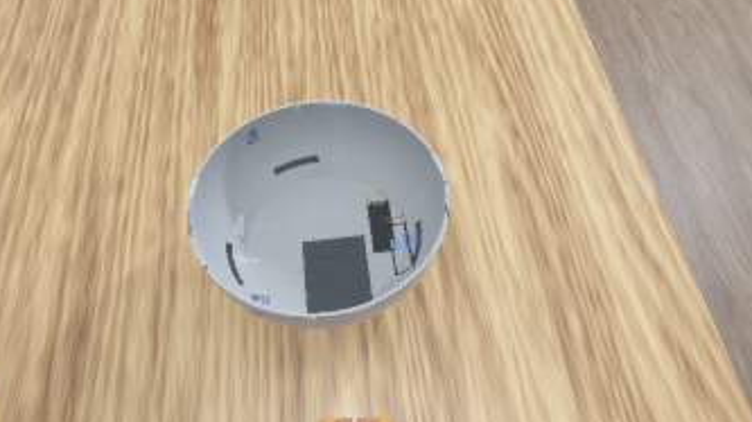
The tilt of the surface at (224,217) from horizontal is 55°.
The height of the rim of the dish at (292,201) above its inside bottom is 0.043 meters.
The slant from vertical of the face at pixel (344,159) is 42°.
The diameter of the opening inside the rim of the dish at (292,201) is 0.127 meters.
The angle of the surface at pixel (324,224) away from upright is 90°.
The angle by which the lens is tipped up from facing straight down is 33°.
